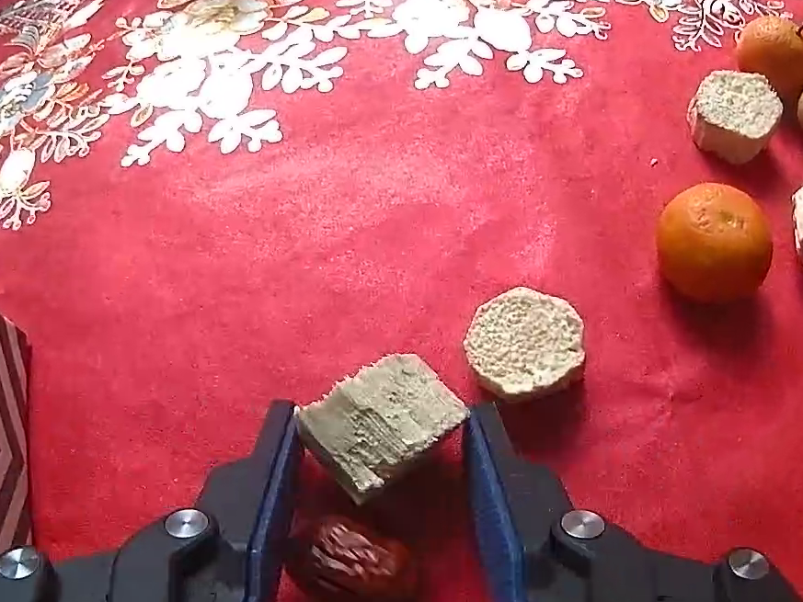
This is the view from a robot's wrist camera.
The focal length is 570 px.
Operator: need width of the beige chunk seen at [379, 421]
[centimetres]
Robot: 2.8
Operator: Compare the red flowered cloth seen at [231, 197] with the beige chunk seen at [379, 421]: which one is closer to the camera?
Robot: beige chunk
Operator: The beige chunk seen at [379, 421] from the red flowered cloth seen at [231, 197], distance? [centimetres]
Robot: 9.6
